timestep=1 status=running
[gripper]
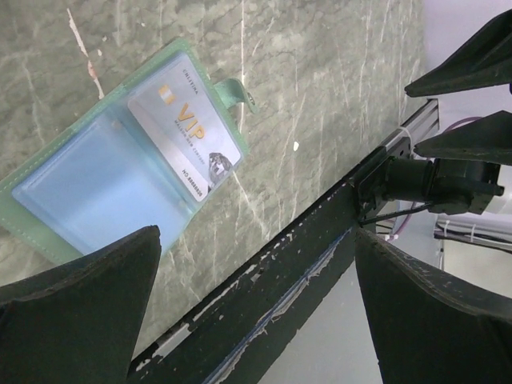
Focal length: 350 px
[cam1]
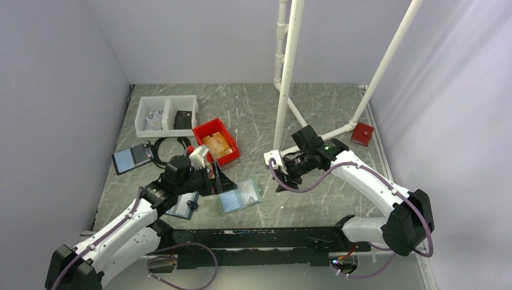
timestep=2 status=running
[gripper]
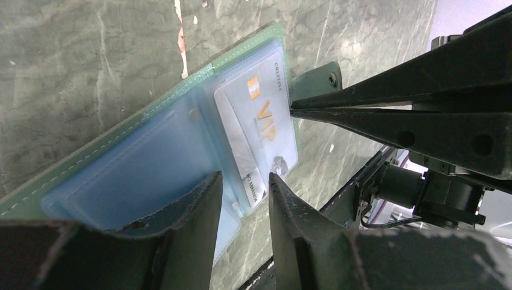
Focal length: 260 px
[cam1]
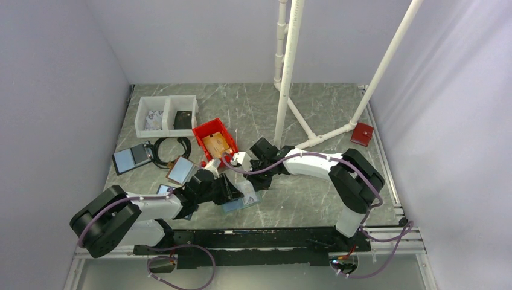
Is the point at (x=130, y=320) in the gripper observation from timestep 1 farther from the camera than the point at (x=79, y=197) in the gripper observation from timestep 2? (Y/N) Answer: Y
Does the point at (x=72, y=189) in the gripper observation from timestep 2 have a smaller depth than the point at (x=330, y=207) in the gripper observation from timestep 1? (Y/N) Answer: Y
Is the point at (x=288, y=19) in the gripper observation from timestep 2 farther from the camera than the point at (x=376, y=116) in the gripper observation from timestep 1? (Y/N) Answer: N
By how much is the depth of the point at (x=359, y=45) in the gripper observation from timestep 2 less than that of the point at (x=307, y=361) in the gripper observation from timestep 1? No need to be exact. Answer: 15 cm
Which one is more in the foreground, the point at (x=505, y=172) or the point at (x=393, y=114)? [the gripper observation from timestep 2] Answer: the point at (x=505, y=172)
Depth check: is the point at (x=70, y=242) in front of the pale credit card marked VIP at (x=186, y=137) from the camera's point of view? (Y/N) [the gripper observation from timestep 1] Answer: Y
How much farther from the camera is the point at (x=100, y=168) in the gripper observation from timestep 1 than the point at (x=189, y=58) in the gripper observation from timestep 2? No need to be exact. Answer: 8 cm
